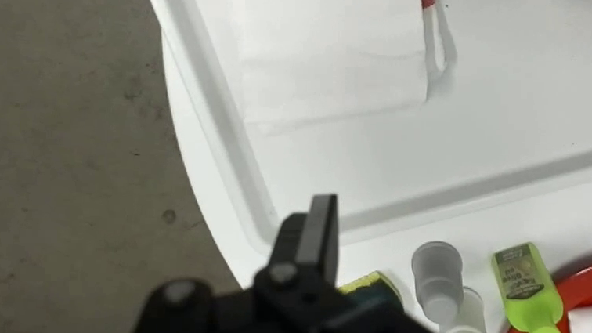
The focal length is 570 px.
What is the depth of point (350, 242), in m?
0.495
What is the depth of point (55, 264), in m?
1.341
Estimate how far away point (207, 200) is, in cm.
51.4
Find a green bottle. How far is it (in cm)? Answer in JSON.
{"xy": [534, 306], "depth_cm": 42.9}
